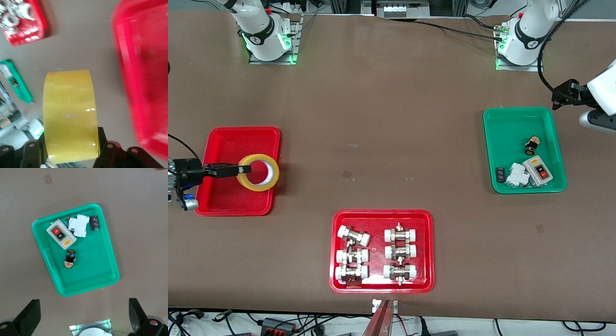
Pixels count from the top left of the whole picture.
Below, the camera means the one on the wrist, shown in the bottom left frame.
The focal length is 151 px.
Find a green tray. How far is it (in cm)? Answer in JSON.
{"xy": [97, 279], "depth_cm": 63.1}
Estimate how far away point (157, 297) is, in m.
0.672
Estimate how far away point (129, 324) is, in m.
0.709
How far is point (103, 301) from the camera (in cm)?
66.7
